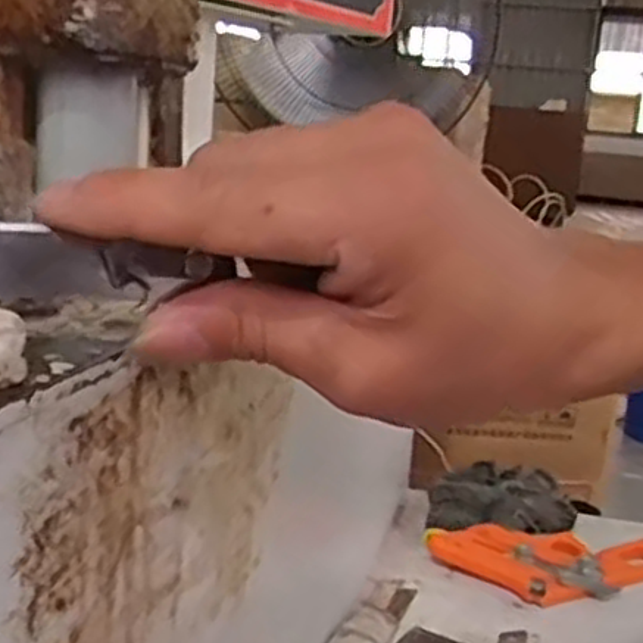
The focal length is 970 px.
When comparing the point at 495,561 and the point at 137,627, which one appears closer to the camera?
the point at 137,627

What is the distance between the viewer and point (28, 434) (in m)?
0.211

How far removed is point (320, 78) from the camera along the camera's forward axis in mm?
1435

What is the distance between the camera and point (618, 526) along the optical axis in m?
0.794

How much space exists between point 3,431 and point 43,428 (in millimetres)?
16

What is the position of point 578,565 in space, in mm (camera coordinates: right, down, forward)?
(180, 171, 669)

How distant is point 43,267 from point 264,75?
1223mm

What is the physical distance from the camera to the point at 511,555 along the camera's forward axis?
0.680m

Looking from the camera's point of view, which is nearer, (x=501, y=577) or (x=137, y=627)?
(x=137, y=627)

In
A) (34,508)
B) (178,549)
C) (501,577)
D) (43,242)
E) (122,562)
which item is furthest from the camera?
(501,577)

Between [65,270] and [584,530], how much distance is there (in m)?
0.642

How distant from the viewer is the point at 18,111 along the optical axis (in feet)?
1.110

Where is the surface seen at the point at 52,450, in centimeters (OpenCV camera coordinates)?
(-6.1, 2.9, 22.2)

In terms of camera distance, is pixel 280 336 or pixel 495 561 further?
pixel 495 561

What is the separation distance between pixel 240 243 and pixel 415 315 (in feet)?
0.145

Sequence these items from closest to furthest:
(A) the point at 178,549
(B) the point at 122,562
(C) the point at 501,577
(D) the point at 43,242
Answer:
1. (D) the point at 43,242
2. (B) the point at 122,562
3. (A) the point at 178,549
4. (C) the point at 501,577

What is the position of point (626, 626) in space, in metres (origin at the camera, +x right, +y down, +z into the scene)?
(0.199, 0.199, 0.621)

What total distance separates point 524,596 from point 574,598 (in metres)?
0.033

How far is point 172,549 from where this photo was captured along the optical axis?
1.003ft

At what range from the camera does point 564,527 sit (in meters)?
0.751

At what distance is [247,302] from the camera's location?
0.806ft

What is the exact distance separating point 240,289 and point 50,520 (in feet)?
0.234

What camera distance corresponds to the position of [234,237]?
22.4 centimetres
